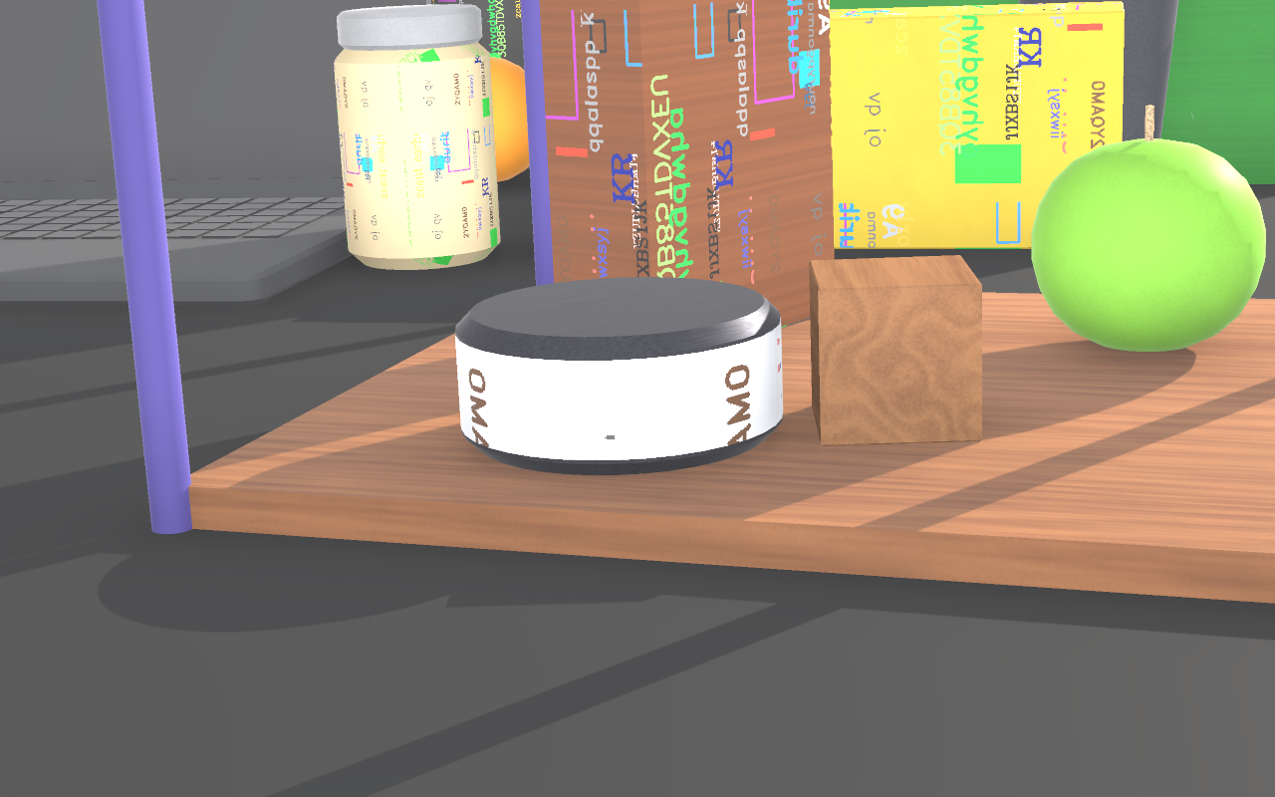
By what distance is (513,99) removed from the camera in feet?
3.480

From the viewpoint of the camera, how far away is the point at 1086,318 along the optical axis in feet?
1.922

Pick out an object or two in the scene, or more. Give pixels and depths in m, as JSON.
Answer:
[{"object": "box", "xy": [965, 117], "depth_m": 0.829}, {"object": "jar", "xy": [416, 136], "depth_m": 0.829}]

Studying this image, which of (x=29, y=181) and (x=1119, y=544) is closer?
(x=1119, y=544)

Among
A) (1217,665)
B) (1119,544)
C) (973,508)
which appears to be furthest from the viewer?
(973,508)

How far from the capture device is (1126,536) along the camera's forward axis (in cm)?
43.5

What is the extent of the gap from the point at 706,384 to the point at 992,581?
0.298 feet

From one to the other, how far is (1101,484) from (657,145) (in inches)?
7.29

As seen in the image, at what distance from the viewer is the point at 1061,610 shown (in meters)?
0.424

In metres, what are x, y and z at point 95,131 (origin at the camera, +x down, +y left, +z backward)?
(-0.135, 0.274, -1.016)

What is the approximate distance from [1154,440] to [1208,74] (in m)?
0.517

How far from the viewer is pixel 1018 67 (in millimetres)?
819

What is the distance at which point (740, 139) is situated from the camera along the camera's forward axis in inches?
24.58

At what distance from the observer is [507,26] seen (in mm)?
1130

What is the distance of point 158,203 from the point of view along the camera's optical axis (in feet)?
1.592

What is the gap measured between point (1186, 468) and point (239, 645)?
0.226 meters

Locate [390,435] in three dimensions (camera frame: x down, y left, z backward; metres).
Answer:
(0.010, 0.066, -0.543)

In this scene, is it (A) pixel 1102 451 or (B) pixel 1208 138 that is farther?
(B) pixel 1208 138
